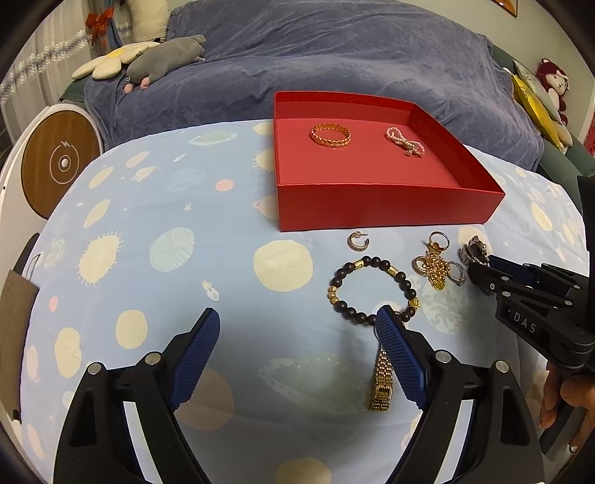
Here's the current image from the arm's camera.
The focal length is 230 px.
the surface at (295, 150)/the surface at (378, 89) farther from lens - the surface at (378, 89)
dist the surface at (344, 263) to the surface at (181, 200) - 7.0 in
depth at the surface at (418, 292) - 6.4 in
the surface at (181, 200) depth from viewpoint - 8.6 in
